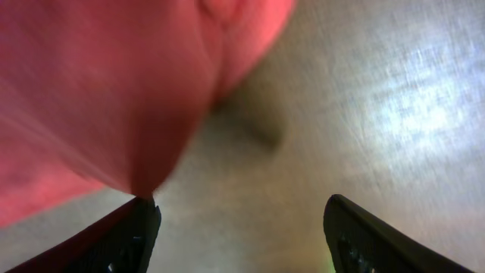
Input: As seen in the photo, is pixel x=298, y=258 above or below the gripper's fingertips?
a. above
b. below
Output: b
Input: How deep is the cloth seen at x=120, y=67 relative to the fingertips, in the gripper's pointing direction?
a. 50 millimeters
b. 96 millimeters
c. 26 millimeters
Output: c
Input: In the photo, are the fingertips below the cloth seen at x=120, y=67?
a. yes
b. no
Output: a
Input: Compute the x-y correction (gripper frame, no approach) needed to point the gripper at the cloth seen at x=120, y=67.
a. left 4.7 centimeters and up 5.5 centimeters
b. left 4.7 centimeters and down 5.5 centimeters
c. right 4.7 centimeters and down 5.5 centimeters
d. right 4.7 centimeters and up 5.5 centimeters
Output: a
